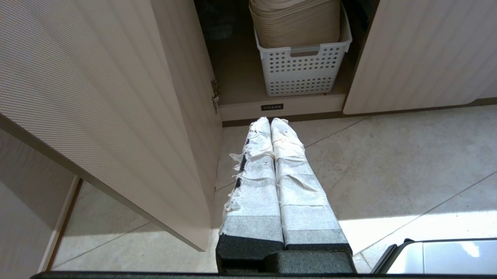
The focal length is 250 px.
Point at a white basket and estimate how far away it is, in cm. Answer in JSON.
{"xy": [299, 74], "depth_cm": 78.2}
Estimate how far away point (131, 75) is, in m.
0.310
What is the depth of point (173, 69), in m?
0.451
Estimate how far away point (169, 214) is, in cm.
42.0
